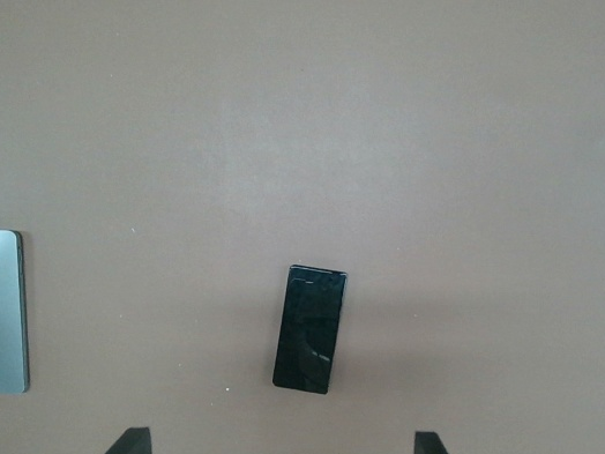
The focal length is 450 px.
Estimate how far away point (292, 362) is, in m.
0.564
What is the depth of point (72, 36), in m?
0.529
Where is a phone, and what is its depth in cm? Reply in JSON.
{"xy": [311, 329], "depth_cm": 55.8}
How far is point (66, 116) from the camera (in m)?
0.540
